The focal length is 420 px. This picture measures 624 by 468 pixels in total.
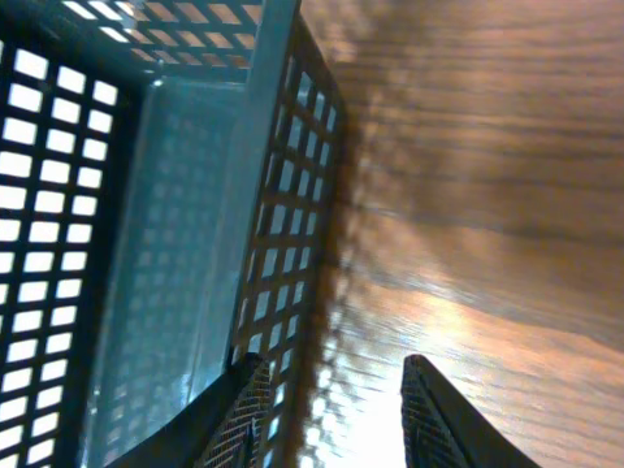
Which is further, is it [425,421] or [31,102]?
[31,102]

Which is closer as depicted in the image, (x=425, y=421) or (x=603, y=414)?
(x=425, y=421)

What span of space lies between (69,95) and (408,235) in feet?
0.476

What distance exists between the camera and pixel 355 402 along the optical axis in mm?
164

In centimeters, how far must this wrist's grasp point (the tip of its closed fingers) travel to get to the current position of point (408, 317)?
7.0

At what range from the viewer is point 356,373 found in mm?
164

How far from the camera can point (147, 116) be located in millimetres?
200

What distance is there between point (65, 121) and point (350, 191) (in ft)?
0.385

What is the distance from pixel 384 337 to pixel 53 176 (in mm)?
145

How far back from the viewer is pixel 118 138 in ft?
0.639

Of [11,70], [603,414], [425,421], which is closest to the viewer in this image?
[425,421]

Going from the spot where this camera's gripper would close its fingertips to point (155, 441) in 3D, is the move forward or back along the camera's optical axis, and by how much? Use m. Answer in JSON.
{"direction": "back", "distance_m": 0.030}

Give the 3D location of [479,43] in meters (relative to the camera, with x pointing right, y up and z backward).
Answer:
(0.061, 0.070, -0.150)

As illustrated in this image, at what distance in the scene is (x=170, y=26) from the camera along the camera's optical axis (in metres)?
0.156

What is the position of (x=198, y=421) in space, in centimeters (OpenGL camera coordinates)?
(-1.8, -3.0, -6.9)

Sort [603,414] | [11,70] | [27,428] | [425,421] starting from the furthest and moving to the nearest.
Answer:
[27,428]
[11,70]
[603,414]
[425,421]

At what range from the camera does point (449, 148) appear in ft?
0.503

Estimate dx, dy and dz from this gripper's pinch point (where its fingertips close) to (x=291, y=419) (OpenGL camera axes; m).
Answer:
(-0.013, -0.042, -0.079)

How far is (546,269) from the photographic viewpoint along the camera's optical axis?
140 millimetres

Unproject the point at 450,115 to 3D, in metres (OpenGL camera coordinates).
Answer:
(0.052, 0.044, -0.154)

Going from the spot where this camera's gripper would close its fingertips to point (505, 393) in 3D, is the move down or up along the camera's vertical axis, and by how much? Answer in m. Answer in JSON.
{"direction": "down", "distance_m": 0.021}

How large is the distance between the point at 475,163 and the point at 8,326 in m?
0.186

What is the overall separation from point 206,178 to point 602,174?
153 mm

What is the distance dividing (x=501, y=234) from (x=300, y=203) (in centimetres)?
7.2

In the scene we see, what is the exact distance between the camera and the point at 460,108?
152mm

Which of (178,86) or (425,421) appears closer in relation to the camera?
(425,421)

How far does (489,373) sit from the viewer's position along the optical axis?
0.146 meters
